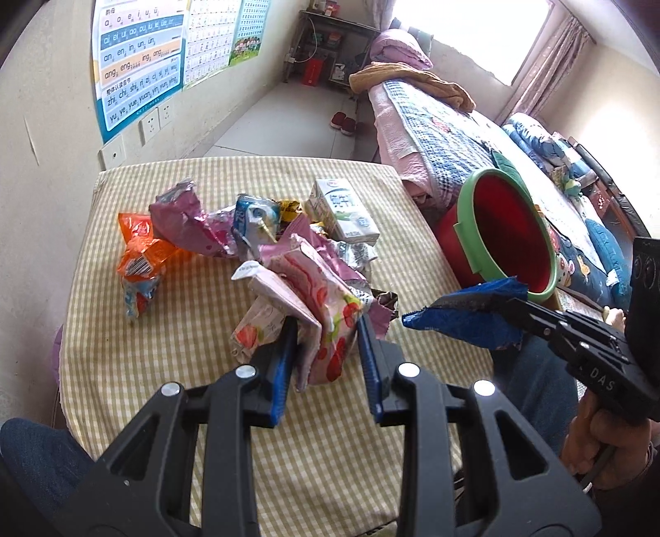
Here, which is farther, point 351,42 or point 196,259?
point 351,42

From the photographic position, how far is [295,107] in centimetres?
154.8

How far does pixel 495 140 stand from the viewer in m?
1.072

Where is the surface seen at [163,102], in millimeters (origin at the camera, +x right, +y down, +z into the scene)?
(-524, -499, 568)

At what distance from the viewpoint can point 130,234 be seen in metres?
0.217

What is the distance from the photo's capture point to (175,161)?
1.111ft

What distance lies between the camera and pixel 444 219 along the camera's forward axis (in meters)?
0.429

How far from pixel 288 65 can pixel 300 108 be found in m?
0.635

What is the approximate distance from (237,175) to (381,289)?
0.882ft

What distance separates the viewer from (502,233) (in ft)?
1.491

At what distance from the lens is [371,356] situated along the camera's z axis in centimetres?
8.9

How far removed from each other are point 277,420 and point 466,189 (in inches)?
15.28

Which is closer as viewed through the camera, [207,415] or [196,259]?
[207,415]

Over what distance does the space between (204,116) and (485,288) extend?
1.173m

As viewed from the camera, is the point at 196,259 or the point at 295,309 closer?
the point at 295,309

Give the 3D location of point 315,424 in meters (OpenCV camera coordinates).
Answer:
(-0.012, 0.156, 0.204)

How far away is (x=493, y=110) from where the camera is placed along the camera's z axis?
81.50 inches
